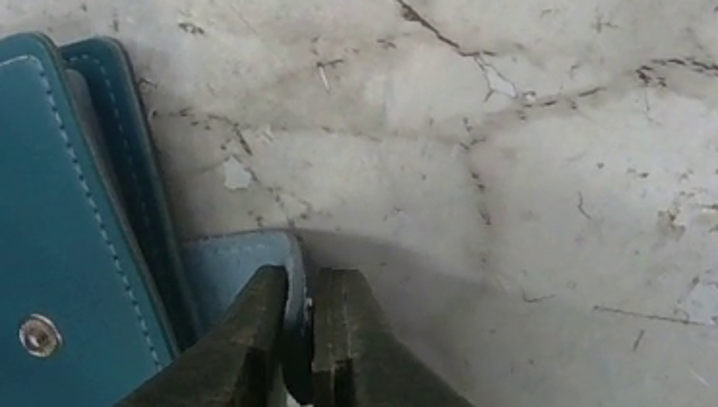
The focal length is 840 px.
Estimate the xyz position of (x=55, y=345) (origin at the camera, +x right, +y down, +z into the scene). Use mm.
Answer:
(-55, 25, 150)

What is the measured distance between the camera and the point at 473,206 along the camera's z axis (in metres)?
0.14

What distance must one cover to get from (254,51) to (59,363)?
6.6cm

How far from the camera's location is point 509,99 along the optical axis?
13.4cm

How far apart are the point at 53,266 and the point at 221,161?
0.03 meters

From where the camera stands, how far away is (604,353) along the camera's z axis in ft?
0.48

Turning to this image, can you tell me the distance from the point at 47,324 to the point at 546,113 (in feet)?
0.31

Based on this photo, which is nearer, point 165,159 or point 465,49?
point 465,49

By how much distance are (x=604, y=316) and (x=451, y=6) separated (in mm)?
58

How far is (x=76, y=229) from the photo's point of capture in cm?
14.0

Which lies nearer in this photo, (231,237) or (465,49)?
(465,49)

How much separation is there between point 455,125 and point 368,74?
1.7 centimetres

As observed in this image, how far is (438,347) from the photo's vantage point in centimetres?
15.4

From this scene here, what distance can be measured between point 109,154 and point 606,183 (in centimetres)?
8.6

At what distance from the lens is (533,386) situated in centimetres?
15.1

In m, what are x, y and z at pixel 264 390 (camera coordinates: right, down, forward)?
(-0.010, 0.020, 0.091)

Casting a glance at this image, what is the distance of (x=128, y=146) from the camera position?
0.15 m

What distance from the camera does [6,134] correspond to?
0.447 ft

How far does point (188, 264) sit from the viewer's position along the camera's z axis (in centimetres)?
15.7

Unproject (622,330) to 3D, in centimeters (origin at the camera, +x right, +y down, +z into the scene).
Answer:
(4.4, 2.1, 14.3)
